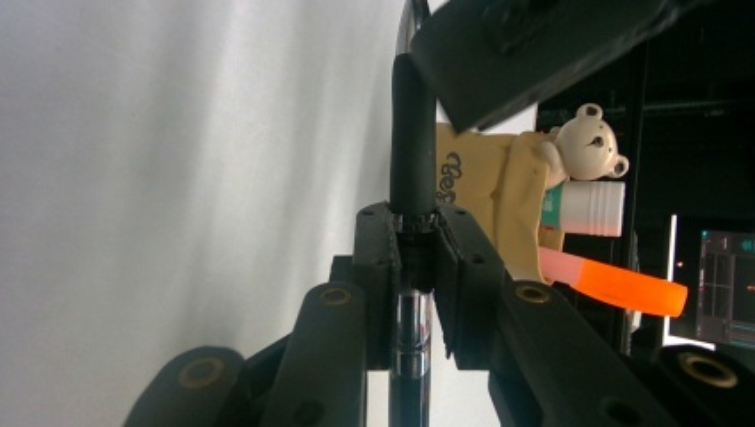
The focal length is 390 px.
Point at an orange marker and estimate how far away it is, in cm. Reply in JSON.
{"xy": [627, 289], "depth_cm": 16.5}
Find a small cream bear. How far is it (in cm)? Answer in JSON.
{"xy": [581, 155], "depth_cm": 16.3}
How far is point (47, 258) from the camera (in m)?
0.089
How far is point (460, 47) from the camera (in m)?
0.074
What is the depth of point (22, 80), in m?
0.083
